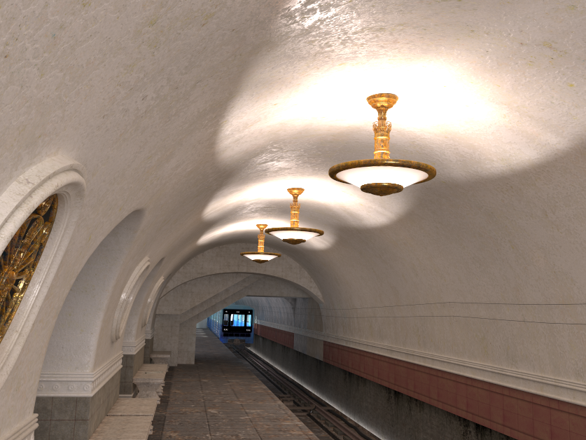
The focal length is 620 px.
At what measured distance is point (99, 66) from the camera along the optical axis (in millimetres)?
2451

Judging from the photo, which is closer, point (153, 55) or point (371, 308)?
point (153, 55)

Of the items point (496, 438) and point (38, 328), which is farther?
point (496, 438)

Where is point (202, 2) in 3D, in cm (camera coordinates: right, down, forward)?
(-40, -97, 275)

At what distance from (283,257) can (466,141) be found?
13.8 meters

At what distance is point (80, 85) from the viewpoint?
242 centimetres

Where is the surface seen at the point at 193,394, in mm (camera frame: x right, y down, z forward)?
(-2248, 3948, 14189)

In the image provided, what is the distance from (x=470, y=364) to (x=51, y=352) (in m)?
6.47

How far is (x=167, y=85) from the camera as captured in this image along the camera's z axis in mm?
3388

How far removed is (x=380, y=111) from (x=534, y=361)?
443 cm

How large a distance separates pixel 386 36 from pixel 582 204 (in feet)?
10.1

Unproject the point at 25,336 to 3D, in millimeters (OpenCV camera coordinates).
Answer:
(-1369, 596, 3211)

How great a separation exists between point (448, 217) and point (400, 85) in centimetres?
372

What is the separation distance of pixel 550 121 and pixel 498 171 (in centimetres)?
144

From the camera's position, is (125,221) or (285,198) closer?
(125,221)

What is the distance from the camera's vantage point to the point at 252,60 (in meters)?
4.06

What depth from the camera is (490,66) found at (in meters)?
4.98

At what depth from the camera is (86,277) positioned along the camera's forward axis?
6.80 meters

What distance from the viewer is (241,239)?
18740mm

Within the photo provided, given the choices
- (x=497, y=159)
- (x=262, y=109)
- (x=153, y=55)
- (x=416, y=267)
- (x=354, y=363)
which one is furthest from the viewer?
(x=354, y=363)

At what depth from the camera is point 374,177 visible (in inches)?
220

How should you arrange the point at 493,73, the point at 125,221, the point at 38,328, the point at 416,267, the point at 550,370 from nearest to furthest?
the point at 38,328, the point at 493,73, the point at 125,221, the point at 550,370, the point at 416,267

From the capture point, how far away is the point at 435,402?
11.5m
